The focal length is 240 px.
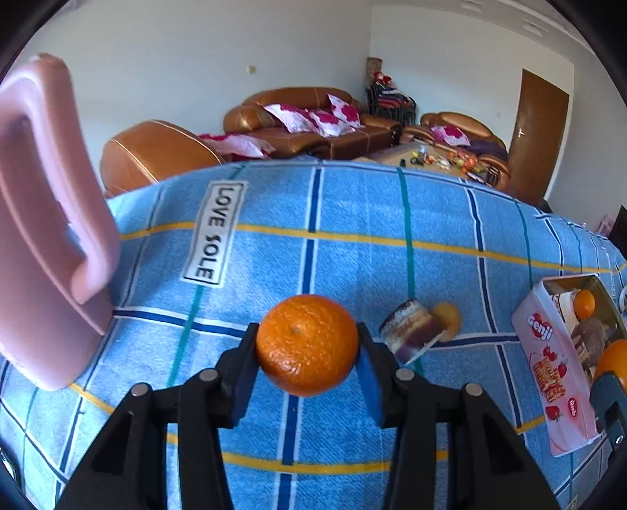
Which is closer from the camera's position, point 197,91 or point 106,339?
point 106,339

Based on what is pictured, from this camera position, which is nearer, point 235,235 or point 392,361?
point 392,361

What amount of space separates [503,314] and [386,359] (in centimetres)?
16.0

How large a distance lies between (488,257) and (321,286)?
0.525 ft

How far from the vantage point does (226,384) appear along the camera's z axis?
0.073 meters

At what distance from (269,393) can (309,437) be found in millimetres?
34

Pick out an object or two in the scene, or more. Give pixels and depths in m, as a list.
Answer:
- rough-skinned mandarin [308, 345]: 0.090 m

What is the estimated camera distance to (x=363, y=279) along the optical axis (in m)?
0.170

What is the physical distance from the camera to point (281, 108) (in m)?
1.764

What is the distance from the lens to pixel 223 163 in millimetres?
795

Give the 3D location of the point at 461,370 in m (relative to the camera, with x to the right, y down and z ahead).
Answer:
(0.105, 0.070, 0.128)

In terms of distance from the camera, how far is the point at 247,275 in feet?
0.549

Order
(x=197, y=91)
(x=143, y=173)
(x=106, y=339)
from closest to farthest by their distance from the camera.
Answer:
(x=106, y=339) → (x=143, y=173) → (x=197, y=91)

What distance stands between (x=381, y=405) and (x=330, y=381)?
2.7 centimetres

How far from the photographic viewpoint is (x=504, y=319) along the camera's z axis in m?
0.154

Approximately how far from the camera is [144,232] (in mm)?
190

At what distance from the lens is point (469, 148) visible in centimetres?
227.9

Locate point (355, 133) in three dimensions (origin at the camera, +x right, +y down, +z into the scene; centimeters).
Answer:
(49.9, -137.4, 213.5)
